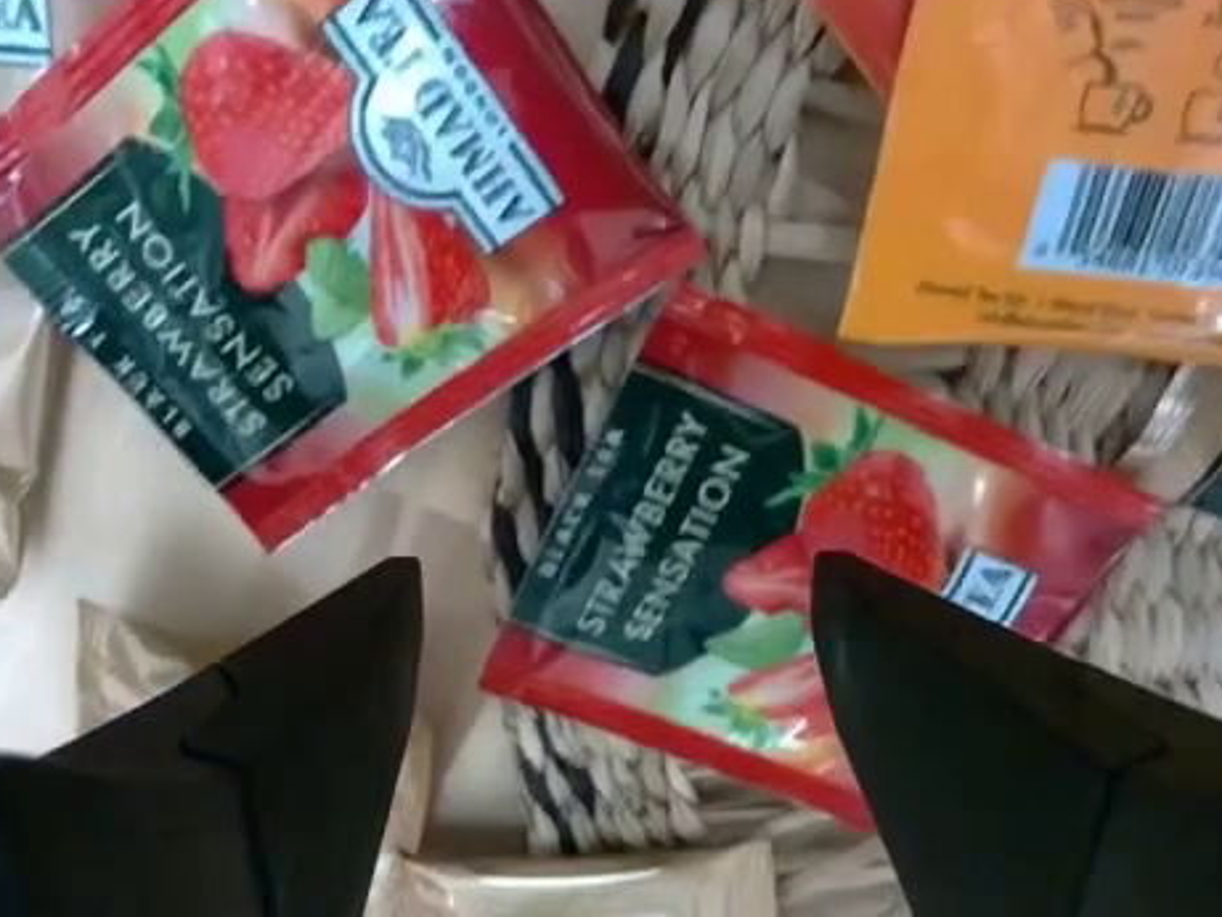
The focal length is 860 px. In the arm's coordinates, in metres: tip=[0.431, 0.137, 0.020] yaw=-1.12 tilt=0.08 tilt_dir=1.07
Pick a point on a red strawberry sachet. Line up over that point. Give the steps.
Red strawberry sachet: at (770, 457)
Spot straight below the gripper: (619, 560)
Offset right in the picture ≈ 0.019 m
Offset up in the picture ≈ 0.015 m
Picture right, in the arm's axes = (cos(yaw), sin(yaw)) = (cos(-1.12), sin(-1.12)) = (0.436, -0.900)
Picture up, in the arm's axes = (-sin(yaw), cos(yaw)) = (0.900, 0.436)
Move = offset right × picture right + offset up × picture up = 0.019 × (0.436, -0.900) + 0.015 × (0.900, 0.436) = (0.022, -0.011) m
Target = tip + move = (0.431, 0.137) + (0.022, -0.011) = (0.453, 0.126) m
Length of the move = √(0.022² + (-0.011)²) = 0.025 m
Lined up before moving (within 0.02 m)? 0.025 ≥ 0.02, so no
